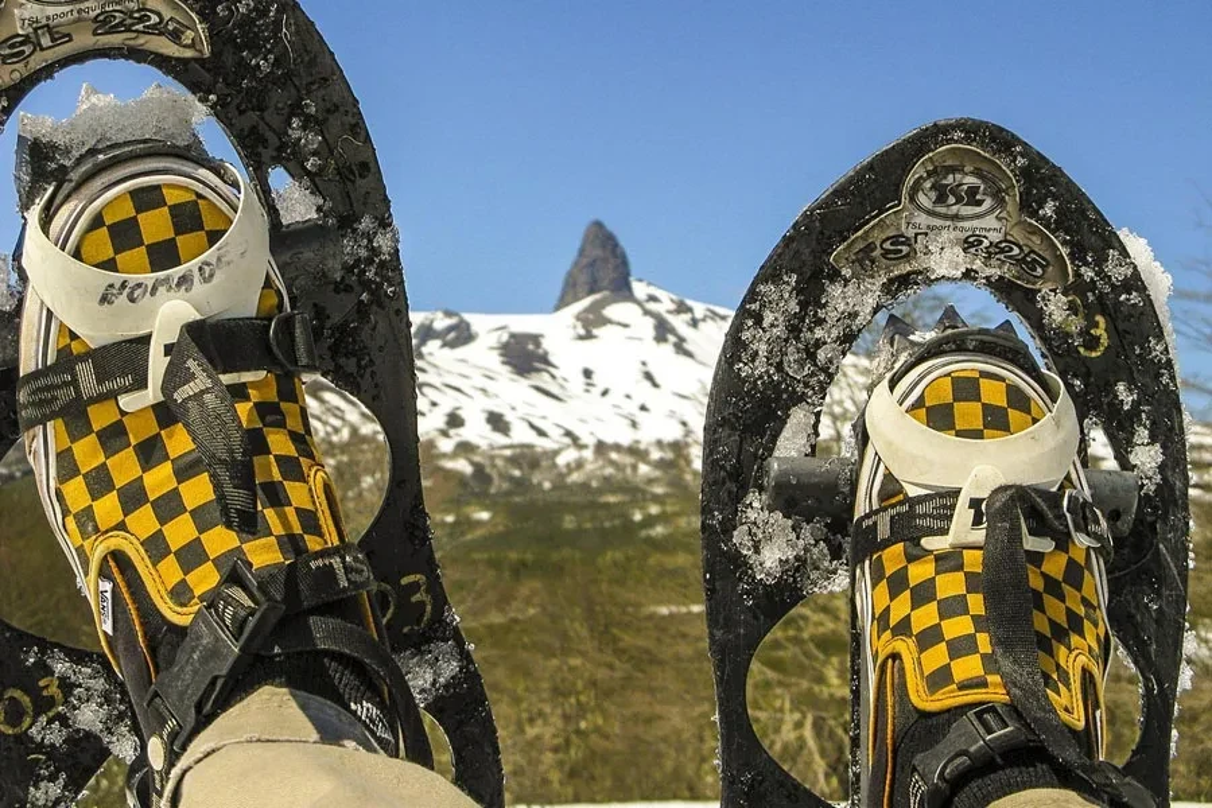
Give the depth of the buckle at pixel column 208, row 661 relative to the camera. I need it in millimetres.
I'd estimate 629 millimetres.
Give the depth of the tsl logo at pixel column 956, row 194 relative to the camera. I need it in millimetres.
I'd estimate 834 millimetres.
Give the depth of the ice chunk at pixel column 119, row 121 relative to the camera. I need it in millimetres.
I'd estimate 734 millimetres.
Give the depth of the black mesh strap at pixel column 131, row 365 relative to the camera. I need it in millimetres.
I'd estimate 694 millimetres.
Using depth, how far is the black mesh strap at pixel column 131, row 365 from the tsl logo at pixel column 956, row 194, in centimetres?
Straight line: 38.9 centimetres.
